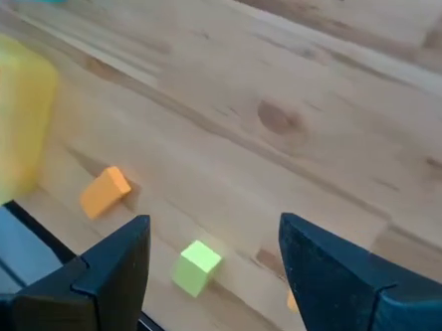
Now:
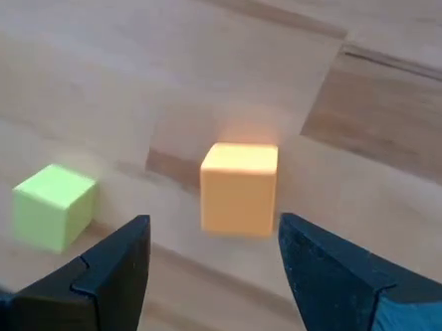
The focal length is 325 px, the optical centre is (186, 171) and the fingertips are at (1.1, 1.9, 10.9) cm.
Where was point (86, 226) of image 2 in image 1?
[208, 283]
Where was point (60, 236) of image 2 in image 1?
[199, 288]
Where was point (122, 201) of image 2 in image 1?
[236, 274]
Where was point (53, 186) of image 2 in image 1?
[200, 256]
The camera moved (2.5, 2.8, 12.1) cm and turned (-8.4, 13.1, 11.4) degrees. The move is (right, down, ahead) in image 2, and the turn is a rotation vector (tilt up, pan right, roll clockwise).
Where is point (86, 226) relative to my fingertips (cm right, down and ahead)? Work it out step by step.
In image 1: (208, 283)
Lens distortion: small
Corrected for the turn = (208, 283) rotated by (8.4, -13.1, -11.4) degrees = (151, 233)
Parallax in x = 151 − 86 = 65 px
Pixels from centre = 151 − 186 = -35 px
Depth = (focal length × move right − pixels from centre × move ahead) / parallax = (325 × 2.5 − (-35) × 12.1) / 65 = (812.5 − (-423.5)) / 65 = 1236 / 65 = 19.0 cm
Right of the camera = (x − centre x) × depth / focal length = (86 − 186) × 19.0 / 325 = -5.8 cm
Down from the camera = (y − centre y) × depth / focal length = (226 − 171) × 19.0 / 325 = 3.2 cm
Offset = (right, down, depth) − fingertips = (-5.8, 3.2, 19.0) − (1.1, 1.9, 10.9) = (-6.9, 1.3, 8.1) cm
Is that point where the fingertips would close? no
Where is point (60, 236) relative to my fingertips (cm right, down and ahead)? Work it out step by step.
In image 1: (199, 288)
Lens distortion: small
Corrected for the turn = (199, 288) rotated by (8.4, -13.1, -11.4) degrees = (143, 240)
Parallax in x = 143 − 60 = 83 px
Pixels from centre = 143 − 186 = -43 px
Depth = (focal length × move right − pixels from centre × move ahead) / parallax = (325 × 2.5 − (-43) × 12.1) / 83 = (812.5 − (-520.3)) / 83 = 1332.8 / 83 = 16.1 cm
Right of the camera = (x − centre x) × depth / focal length = (60 − 186) × 16.1 / 325 = -6.2 cm
Down from the camera = (y − centre y) × depth / focal length = (236 − 171) × 16.1 / 325 = 3.2 cm
Offset = (right, down, depth) − fingertips = (-6.2, 3.2, 16.1) − (1.1, 1.9, 10.9) = (-7.3, 1.3, 5.2) cm
Is that point where the fingertips would close? no
